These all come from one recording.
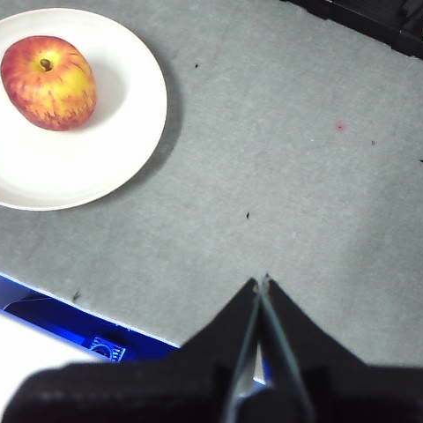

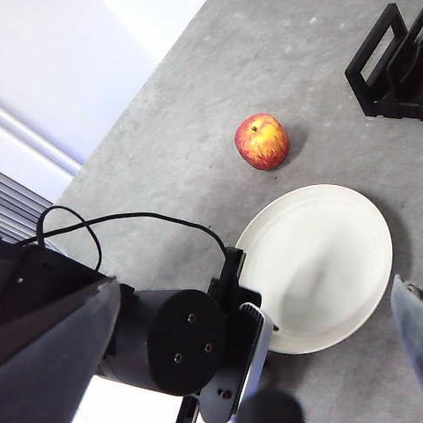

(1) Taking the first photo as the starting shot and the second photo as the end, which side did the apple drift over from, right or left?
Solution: left
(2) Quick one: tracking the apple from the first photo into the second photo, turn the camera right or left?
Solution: right
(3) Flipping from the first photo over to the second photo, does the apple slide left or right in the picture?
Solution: right
